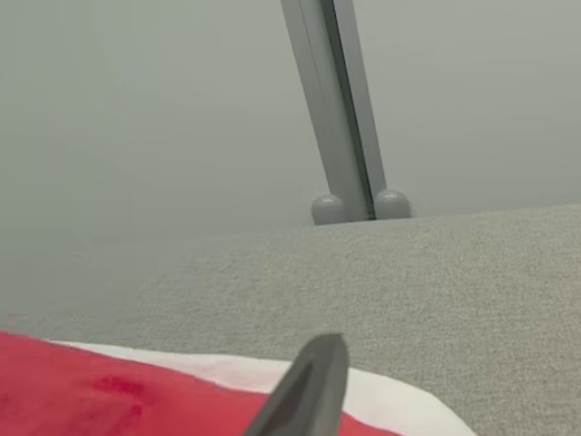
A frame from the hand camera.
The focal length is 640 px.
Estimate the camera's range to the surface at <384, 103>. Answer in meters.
0.692 m from the camera.
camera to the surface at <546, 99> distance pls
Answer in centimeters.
The camera is 64.2 cm from the surface at <546, 99>.
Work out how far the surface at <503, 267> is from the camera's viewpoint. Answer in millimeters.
Roughly 317 mm.
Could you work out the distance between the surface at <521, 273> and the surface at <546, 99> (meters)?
Approximately 0.395 m.
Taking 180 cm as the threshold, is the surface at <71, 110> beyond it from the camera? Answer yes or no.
no
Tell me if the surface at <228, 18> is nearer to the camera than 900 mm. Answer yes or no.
yes
